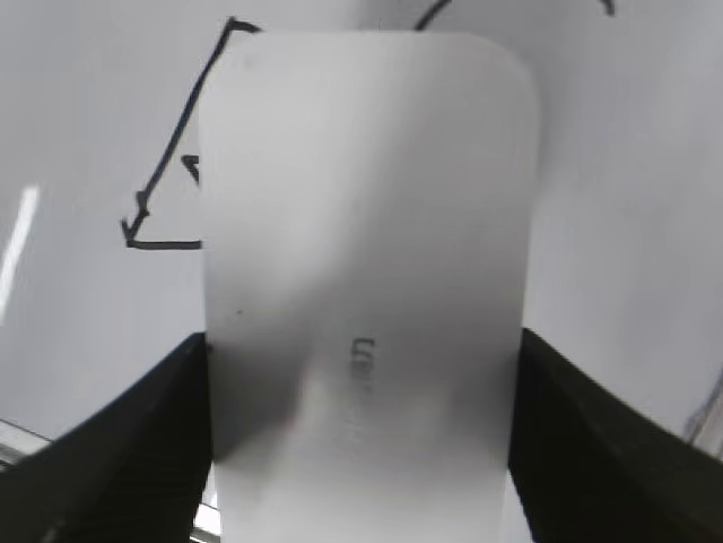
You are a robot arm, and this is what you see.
**Question:** the depth at pixel x=298, y=372 in inches?
**Answer:** roughly 4.0 inches

**Question:** What is the distance between the camera and the eraser located at x=368, y=226 in inches?
**Answer:** roughly 3.8 inches

**Question:** Please determine whether pixel x=501, y=482 is closer to the camera than pixel x=106, y=394. Yes or no?
**Answer:** yes

**Question:** how far past pixel x=409, y=379 is pixel x=569, y=121, depth-wise
Measure in inches.
**Answer:** roughly 5.2 inches

**Question:** What is the direct line distance between pixel x=106, y=394 and the eraser located at x=368, y=226 in inches?
**Answer:** roughly 8.1 inches

